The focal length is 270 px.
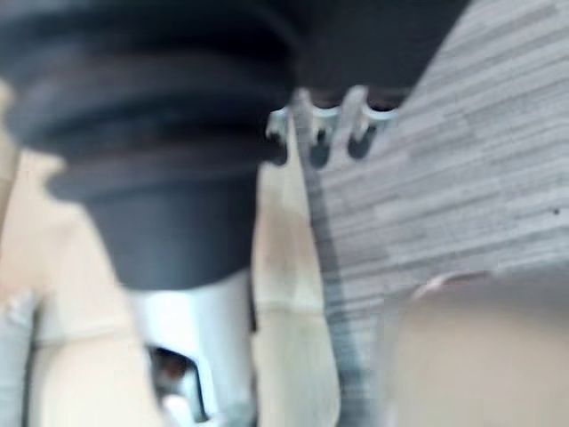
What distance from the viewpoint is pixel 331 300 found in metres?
0.586

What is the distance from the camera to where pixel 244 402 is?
85mm

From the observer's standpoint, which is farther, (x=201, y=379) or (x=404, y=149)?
(x=404, y=149)

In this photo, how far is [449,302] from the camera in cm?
7.2

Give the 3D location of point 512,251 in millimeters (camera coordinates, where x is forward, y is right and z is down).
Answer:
(467, 414, 49)

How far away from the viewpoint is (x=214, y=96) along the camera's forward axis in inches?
1.93

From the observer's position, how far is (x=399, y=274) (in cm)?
53.9

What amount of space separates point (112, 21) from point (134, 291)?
0.175 ft

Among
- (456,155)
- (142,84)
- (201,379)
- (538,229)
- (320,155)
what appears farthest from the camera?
(456,155)

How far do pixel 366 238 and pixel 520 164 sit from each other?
0.313m

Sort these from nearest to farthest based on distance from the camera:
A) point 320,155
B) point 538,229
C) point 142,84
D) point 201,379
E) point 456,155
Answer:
point 142,84, point 201,379, point 320,155, point 538,229, point 456,155

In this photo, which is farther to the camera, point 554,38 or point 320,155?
point 554,38

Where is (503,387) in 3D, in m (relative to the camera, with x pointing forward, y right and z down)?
(0.048, 0.041, 0.030)

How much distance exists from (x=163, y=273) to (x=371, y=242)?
0.574 m

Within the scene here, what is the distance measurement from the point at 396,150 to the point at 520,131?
0.736 feet

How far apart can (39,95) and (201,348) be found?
0.065m

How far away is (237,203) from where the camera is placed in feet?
0.202

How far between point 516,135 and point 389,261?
34.4 centimetres

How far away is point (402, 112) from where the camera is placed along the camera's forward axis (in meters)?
0.644

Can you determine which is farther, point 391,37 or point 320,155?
point 320,155

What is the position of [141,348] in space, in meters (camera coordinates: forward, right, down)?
(0.305, -0.155, 0.143)

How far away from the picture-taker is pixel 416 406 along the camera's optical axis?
0.238 feet

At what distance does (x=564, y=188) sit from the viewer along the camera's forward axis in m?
0.457
